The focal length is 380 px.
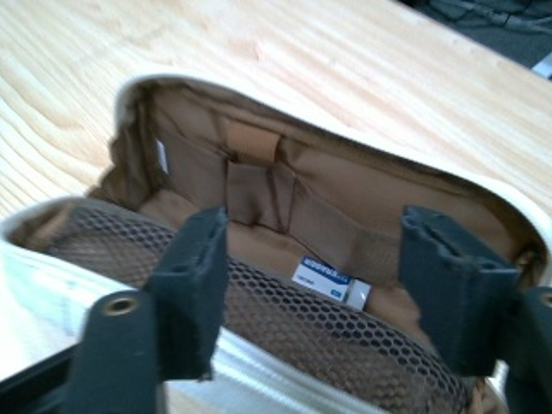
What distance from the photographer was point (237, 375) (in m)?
0.124

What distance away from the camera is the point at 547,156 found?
11.58 inches

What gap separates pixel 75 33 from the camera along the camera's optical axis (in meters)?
0.347

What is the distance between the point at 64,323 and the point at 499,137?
32.5cm

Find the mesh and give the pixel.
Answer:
(288, 332)

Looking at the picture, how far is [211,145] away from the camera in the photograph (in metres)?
0.192

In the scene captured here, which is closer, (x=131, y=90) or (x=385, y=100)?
(x=131, y=90)

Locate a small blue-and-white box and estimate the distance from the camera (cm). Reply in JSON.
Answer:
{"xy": [330, 280], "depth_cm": 21.2}

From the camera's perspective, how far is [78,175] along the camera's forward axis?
26.2 cm

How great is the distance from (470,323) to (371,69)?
0.310 meters

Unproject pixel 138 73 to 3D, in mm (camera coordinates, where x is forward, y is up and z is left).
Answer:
(322, 114, 117)

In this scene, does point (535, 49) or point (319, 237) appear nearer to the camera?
point (319, 237)

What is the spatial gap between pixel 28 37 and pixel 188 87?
0.888 ft

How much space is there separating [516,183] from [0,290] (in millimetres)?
350

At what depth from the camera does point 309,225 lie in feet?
0.676

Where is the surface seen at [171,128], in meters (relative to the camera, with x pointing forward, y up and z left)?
(0.198, 0.041, 0.055)

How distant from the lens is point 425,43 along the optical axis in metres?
0.367

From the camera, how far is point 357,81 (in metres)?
0.330

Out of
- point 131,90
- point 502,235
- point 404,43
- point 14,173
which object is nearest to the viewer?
point 502,235
